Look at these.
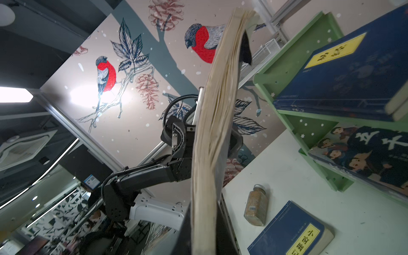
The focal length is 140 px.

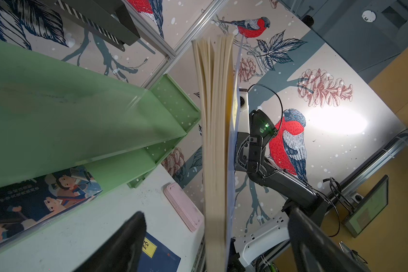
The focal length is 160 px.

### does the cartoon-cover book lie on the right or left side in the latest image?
left

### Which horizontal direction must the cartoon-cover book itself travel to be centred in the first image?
left

